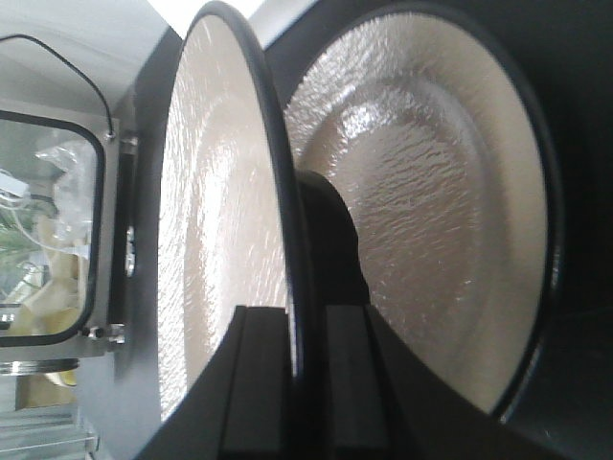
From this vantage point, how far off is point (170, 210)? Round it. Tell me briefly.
About 0.27 m from the camera.
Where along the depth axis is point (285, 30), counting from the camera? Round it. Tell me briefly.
Depth: 0.45 m.
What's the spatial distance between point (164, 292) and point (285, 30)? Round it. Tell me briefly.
~0.29 m
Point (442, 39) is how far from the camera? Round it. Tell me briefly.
Roughly 0.21 m from the viewpoint.
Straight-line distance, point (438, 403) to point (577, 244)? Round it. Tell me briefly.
0.16 m
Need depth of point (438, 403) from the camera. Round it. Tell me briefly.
It's about 0.07 m away.
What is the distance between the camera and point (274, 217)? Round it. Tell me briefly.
Around 0.18 m.
